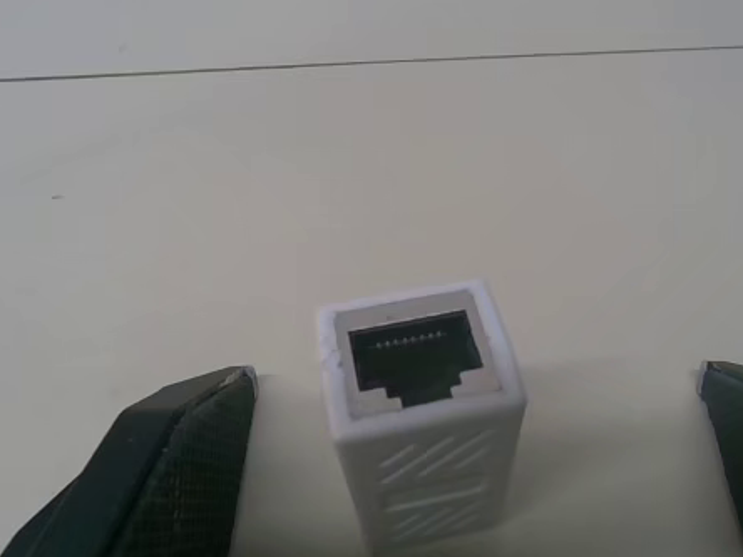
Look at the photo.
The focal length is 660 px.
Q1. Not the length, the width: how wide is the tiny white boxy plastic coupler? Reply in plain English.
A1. Measured across, the tiny white boxy plastic coupler comes to 22 millimeters.

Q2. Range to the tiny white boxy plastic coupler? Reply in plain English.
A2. From the look of it, the tiny white boxy plastic coupler is 73 millimeters from the camera.

